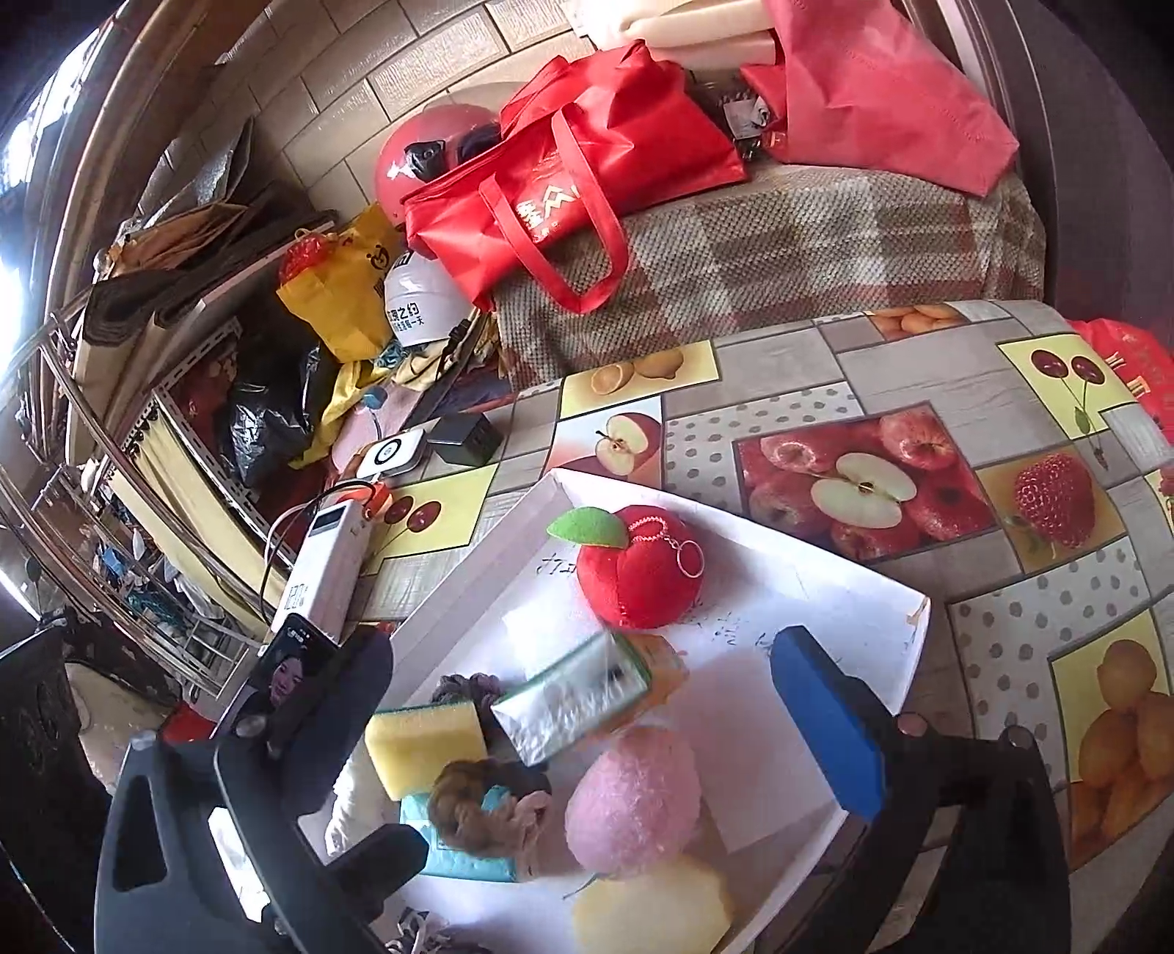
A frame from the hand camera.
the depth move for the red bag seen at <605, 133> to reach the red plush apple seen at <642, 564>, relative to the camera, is closer
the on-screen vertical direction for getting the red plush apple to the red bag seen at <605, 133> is up
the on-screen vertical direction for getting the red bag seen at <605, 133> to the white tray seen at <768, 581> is down
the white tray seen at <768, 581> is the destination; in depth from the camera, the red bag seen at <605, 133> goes closer
